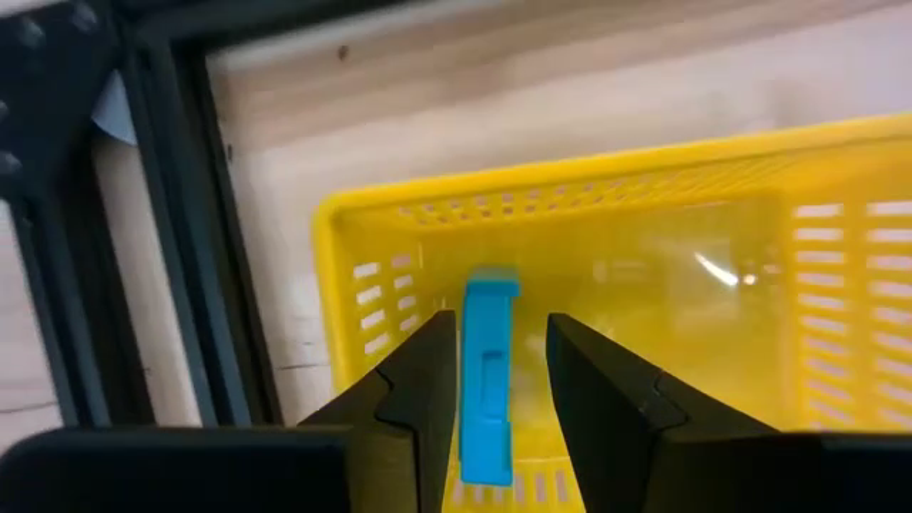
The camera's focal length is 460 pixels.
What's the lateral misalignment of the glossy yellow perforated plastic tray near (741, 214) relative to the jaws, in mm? Right 83 mm.
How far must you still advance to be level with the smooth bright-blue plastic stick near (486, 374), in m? ~0.017 m.
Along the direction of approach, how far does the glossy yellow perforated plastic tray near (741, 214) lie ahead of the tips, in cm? ~5.2 cm.
